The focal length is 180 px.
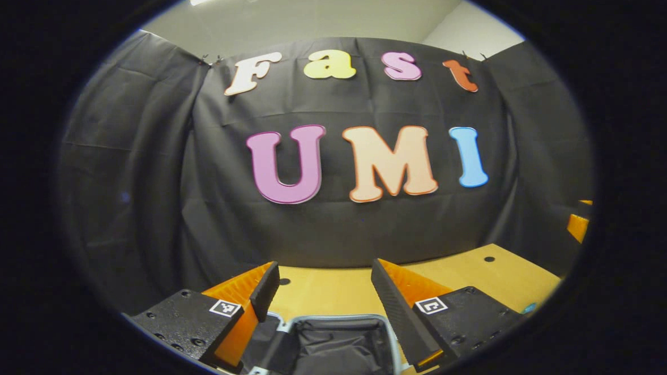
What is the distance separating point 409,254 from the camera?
65.3 cm

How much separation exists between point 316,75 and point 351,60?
200mm

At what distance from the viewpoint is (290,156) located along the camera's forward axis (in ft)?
2.155

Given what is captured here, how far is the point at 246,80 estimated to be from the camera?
66.9 centimetres

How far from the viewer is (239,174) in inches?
26.58

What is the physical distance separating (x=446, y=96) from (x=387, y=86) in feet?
1.014

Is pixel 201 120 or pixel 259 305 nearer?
pixel 259 305

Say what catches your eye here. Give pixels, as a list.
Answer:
- open suitcase [336, 346]

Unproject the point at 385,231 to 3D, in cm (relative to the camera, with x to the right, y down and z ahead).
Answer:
(20.0, 18.9, 65.2)

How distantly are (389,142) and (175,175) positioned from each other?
0.965m

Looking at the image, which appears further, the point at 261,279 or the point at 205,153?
the point at 205,153

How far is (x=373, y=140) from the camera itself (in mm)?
645

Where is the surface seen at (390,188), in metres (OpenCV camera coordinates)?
(0.209, 0.004, 0.642)

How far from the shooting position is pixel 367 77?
656 mm

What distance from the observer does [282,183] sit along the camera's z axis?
661 millimetres

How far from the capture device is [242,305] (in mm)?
66

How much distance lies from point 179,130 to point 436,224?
1.245m
